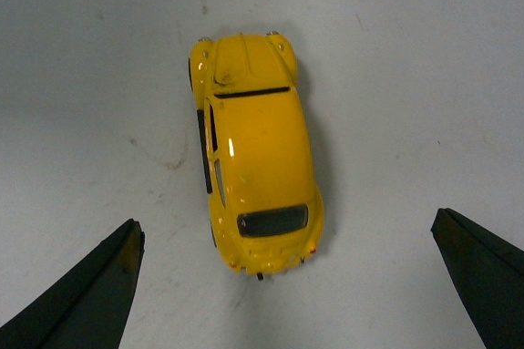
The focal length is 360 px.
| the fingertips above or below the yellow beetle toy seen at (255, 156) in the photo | below |
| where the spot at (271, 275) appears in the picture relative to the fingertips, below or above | below |
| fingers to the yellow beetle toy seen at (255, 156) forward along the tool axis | 3.5 cm |
